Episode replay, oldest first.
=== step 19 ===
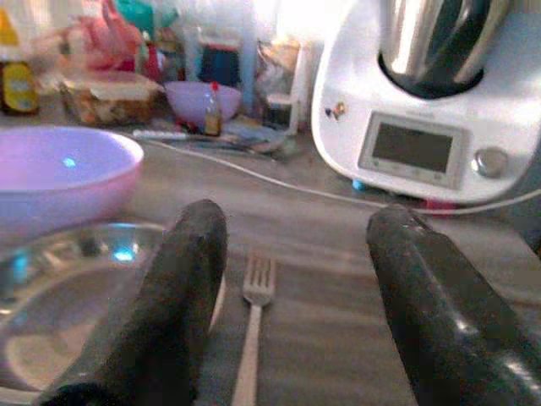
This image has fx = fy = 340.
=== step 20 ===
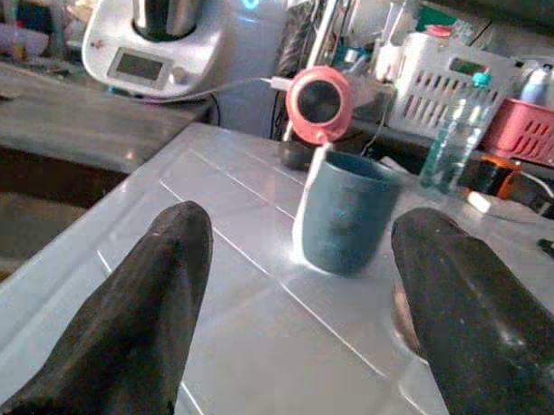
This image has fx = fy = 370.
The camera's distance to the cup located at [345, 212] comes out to 279 mm.
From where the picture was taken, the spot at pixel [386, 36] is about 862 mm away.
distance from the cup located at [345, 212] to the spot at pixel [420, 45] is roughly 594 mm
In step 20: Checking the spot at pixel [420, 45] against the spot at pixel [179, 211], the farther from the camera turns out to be the spot at pixel [420, 45].
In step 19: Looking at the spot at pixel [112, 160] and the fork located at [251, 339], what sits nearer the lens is the fork located at [251, 339].
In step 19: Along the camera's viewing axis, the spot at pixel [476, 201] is 390 mm out.
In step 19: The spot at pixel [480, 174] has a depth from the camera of 390 mm.
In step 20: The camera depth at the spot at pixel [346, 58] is 843 mm.
